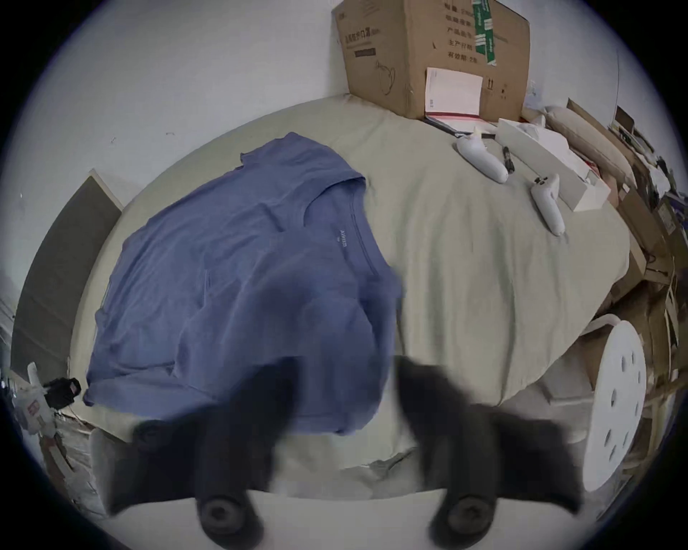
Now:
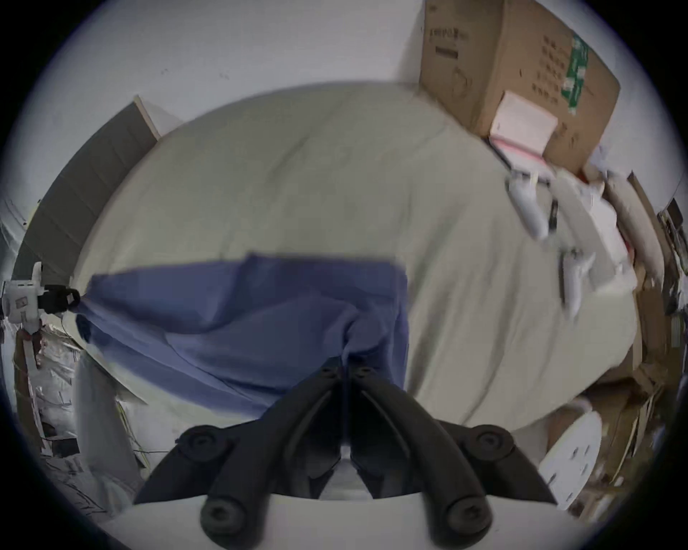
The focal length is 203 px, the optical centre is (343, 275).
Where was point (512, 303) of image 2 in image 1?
[501, 242]
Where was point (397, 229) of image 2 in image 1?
[367, 212]
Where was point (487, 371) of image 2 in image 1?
[504, 311]
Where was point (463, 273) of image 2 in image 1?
[443, 230]
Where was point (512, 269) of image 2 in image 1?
[488, 214]
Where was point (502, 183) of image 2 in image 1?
[450, 146]
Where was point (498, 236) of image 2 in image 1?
[463, 191]
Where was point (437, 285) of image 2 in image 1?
[422, 247]
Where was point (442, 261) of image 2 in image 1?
[419, 226]
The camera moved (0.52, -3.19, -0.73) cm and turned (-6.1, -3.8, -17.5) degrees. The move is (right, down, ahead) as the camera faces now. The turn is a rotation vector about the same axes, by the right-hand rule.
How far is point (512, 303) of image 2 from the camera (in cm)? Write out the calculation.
In image 1: (501, 242)
Lens distortion: too large to triangulate
Estimated depth ≈ 18.6 cm
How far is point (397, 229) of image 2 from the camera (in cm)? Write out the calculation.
In image 1: (367, 212)
Lens distortion: small
With the camera's turn undone = (367, 212) rotated by (6.1, 3.8, 17.5) degrees = (404, 200)
Disparity in y = 200 - 229 = -29 px
Pixels from centre = 200 - 275 = -75 px
Depth = (focal length · move down - pixels from centre · move ahead) / disparity = (203 · (-3.19) - (-75) · (-0.73)) / (-29) = (-647.57 - 54.75) / (-29) = -702.32 / (-29) = 24.2 cm
